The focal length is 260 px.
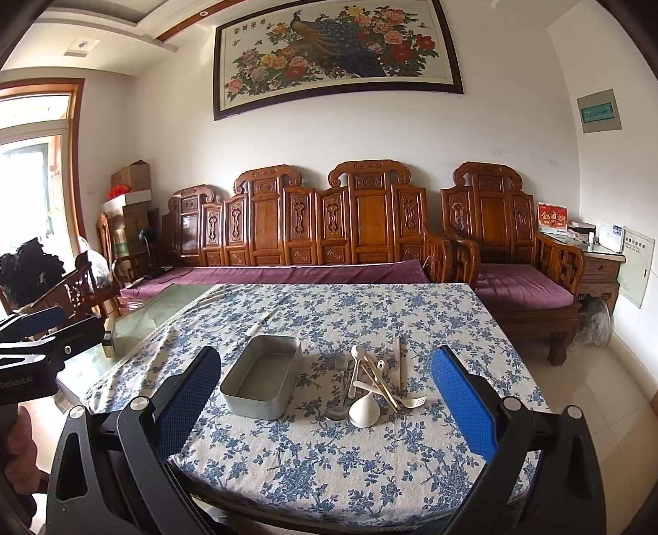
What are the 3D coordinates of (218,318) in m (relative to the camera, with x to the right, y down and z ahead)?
(-0.371, 0.168, 0.798)

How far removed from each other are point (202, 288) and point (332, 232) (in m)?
0.879

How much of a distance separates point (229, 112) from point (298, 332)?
5.802ft

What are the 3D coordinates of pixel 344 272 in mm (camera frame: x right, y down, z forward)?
(84, 30, 1446)

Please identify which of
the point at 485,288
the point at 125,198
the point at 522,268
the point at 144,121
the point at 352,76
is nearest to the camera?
the point at 485,288

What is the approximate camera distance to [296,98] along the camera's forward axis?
58.95 inches

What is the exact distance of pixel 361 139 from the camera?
60.16 inches

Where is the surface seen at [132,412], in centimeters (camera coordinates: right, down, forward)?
(-6.4, 4.6, 5.5)

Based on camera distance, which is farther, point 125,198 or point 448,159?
point 125,198

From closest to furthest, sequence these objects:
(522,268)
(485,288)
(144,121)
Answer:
(485,288), (522,268), (144,121)

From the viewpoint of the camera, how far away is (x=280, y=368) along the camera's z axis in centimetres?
54.4

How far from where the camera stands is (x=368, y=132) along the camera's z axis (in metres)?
1.505

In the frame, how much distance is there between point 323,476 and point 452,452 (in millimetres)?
204

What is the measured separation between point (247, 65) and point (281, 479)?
226.5 centimetres

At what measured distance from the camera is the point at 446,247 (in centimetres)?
98.4

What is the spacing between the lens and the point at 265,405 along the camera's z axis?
38.5 centimetres

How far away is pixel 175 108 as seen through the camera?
1661 mm

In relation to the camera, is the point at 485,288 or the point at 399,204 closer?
the point at 485,288

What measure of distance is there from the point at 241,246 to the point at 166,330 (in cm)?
111.7

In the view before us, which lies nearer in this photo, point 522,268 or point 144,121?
point 522,268

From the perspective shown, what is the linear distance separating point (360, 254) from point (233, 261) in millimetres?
905

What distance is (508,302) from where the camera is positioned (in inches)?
36.24

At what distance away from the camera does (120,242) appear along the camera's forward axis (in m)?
1.626
